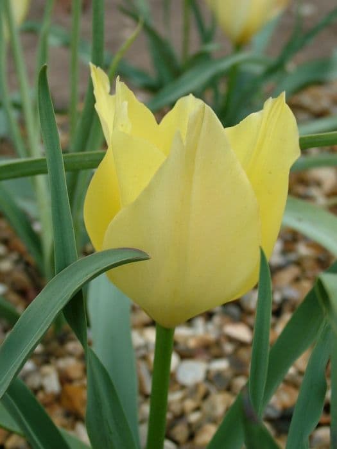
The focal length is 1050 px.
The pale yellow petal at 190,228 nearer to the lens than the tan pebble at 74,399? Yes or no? Yes.
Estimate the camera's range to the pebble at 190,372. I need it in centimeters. 42.6cm.
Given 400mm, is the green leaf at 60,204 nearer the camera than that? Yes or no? Yes.
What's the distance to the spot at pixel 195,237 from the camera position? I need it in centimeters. 22.9cm.
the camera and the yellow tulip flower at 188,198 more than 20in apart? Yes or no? No.
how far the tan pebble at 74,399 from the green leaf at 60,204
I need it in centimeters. 18.0cm.
